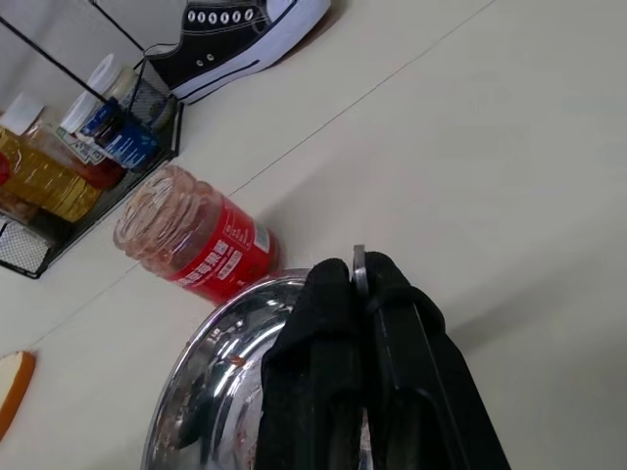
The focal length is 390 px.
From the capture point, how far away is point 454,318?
0.16m

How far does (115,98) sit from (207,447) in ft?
1.32

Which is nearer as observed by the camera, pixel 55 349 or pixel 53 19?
pixel 55 349

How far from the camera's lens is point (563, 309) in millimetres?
137

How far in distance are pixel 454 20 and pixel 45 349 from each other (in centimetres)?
49.7

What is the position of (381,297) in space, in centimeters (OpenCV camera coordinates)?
(1.3, 1.2, 7.2)

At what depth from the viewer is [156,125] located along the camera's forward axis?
510 mm

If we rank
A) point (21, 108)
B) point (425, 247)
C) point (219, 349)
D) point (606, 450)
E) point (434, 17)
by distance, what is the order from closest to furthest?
1. point (606, 450)
2. point (425, 247)
3. point (219, 349)
4. point (434, 17)
5. point (21, 108)

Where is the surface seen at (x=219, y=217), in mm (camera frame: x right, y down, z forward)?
(-48, -9, 208)

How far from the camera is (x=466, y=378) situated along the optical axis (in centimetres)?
6.1

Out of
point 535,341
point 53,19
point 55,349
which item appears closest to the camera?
point 535,341

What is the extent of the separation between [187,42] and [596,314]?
47.6cm

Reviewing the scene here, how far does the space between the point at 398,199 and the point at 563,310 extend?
9.8 cm

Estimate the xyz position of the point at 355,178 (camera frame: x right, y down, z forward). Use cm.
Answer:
(2.9, -3.5, 24.3)

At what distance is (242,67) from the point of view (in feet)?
1.44

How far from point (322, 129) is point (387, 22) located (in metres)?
0.12

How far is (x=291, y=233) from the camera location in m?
0.25

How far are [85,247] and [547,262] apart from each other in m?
0.52

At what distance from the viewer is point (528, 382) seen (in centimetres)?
13.2

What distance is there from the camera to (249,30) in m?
0.40

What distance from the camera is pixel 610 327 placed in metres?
0.13

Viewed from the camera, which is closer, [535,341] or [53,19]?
[535,341]

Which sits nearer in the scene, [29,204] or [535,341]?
[535,341]
